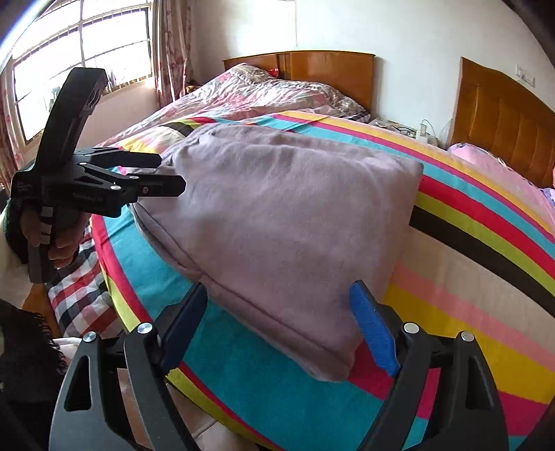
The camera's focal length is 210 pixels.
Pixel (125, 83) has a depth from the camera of 1.4 m.
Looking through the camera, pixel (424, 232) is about 0.2 m away.
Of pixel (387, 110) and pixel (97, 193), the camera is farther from pixel (387, 110).
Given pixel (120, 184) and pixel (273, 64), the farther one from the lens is pixel (273, 64).
